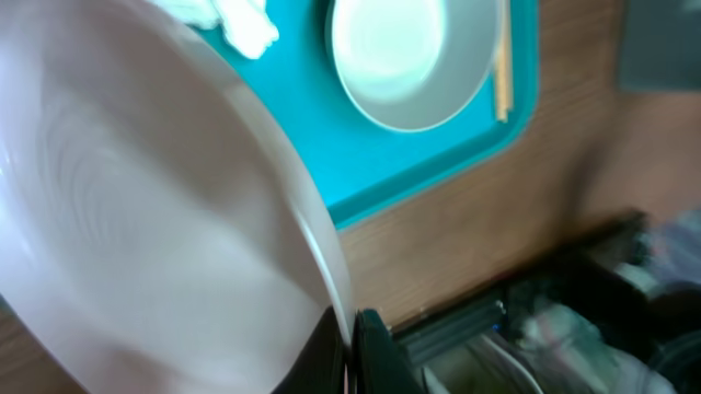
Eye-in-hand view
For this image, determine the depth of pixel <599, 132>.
37.5 cm from the camera.
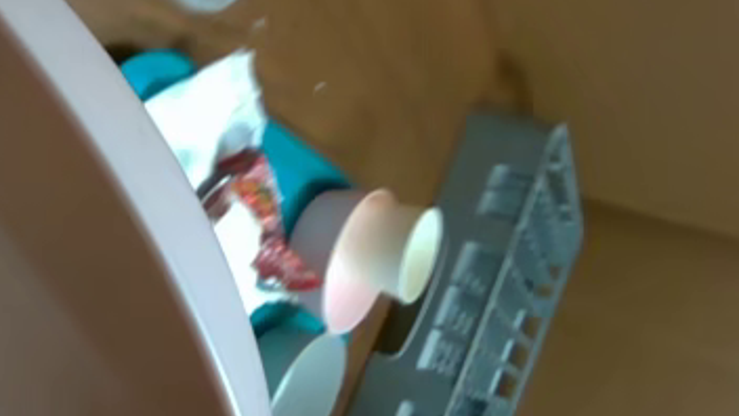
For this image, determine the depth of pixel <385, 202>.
54.9 cm from the camera.
